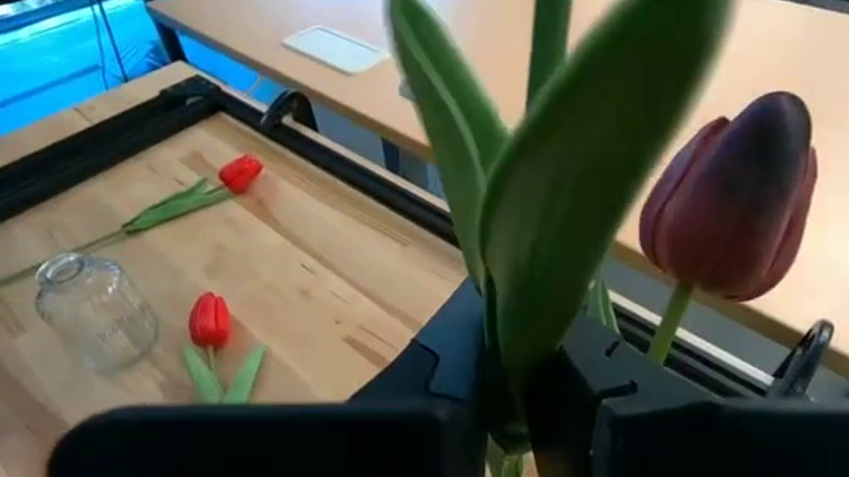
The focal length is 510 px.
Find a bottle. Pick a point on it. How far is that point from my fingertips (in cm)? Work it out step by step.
Where the fingertips would meet: at (508, 296), depth ≈ 10.9 cm
Bottle: at (93, 309), depth ≈ 37.6 cm
Forward = object depth - fingertip depth = 37.6 - 10.9 = 26.7 cm
Right of the fingertips ≈ -28.1 cm
Down from the fingertips ≈ 5.6 cm
Total distance = √(forward² + right² + down²) = √(26.7² + (-28.1)² + 5.6²) = 39.2 cm
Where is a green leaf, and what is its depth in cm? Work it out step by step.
Position in the image: (611, 104)
Edges: (528, 113), (644, 175)
Span in the image = √((644 - 528)² + (175 - 113)²) = 132 px
Real span ≈ 1.6 cm
Distance = focal length × real span / span in the image = 510 × 1.6 / 132 = 6.2 cm
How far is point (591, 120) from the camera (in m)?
0.060
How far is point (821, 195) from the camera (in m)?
0.564
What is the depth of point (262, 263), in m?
0.497
